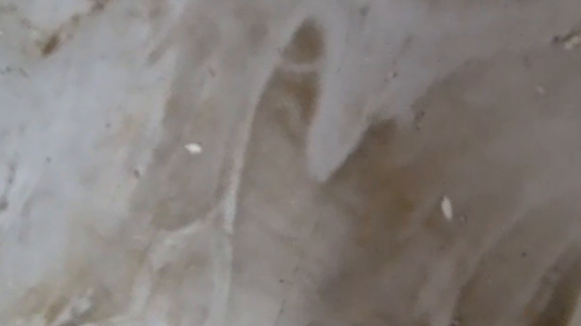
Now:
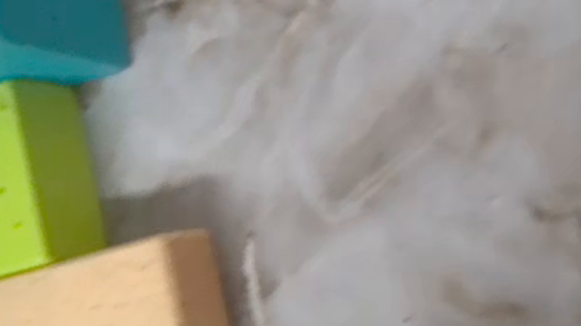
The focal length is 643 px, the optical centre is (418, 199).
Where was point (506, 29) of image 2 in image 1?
out of view
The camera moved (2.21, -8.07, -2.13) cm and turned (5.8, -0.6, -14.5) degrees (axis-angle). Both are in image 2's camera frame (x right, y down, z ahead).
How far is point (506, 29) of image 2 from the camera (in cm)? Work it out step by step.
Same point in image 1: out of view, so can't triangulate
Estimated depth ≈ 10.1 cm
